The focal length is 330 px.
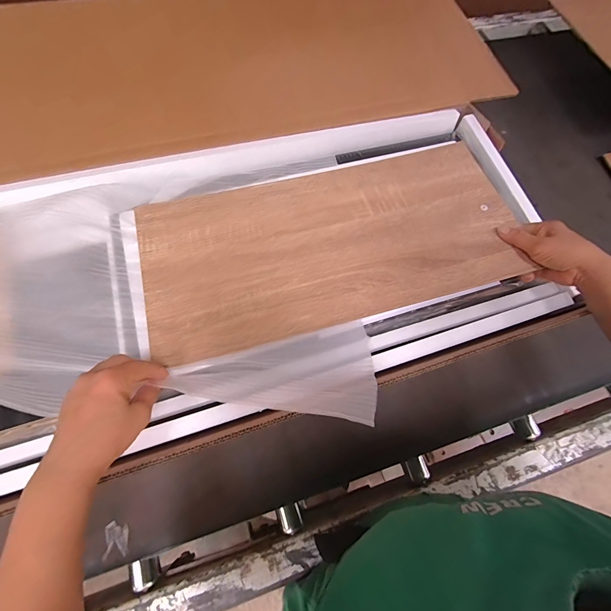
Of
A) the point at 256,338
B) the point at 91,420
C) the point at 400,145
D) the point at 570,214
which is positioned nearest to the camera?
the point at 91,420

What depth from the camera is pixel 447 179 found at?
521mm

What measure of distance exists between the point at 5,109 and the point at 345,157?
1.867ft

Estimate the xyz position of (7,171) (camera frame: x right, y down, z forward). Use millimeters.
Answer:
(-517, -234, 572)

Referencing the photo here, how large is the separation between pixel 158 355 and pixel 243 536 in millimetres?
294

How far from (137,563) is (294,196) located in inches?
21.78

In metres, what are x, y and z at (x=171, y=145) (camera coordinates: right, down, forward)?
(-0.269, -0.320, 0.658)

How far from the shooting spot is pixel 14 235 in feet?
1.419

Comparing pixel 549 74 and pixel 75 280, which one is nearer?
pixel 75 280

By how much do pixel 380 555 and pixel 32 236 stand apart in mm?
533

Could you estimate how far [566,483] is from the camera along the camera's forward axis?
1225 mm

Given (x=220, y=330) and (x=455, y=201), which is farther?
(x=455, y=201)

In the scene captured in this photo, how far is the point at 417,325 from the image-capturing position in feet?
1.531

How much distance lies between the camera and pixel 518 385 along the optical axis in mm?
548

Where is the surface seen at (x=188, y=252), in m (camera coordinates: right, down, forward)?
(-0.163, -0.074, 0.458)

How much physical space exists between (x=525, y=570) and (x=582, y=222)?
0.740 m

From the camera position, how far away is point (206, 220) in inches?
18.94

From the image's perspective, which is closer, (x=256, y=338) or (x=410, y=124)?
(x=256, y=338)

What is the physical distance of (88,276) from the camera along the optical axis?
1.429 ft

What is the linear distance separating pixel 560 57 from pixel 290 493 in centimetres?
103.7

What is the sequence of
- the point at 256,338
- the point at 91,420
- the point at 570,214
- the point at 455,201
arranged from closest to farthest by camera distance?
the point at 91,420 → the point at 256,338 → the point at 455,201 → the point at 570,214

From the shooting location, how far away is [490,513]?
0.861 ft

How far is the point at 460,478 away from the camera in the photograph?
1.614 feet
